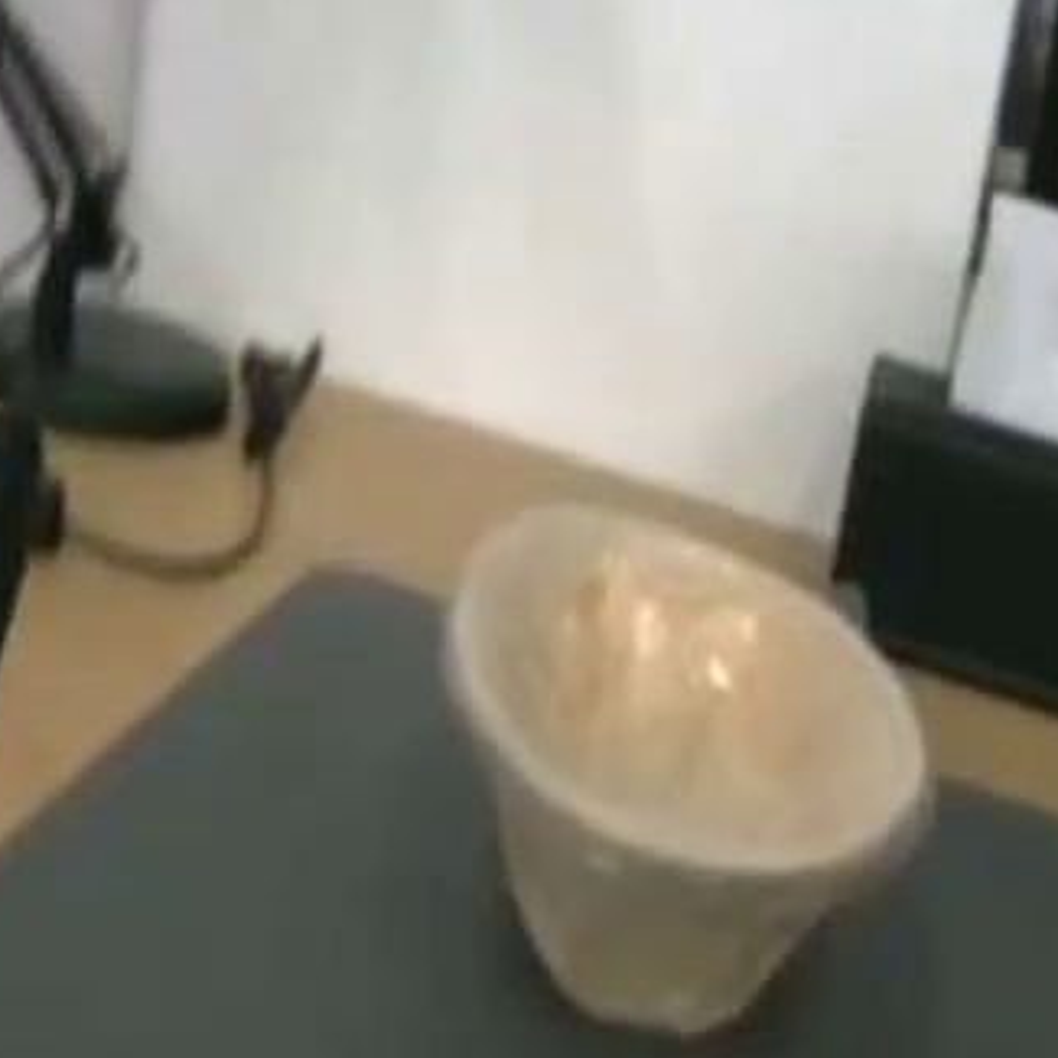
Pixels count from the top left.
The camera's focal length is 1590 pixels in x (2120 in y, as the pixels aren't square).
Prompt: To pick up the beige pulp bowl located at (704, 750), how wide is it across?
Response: ~14.8 centimetres

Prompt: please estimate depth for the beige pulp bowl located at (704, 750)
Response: ~55.5 centimetres

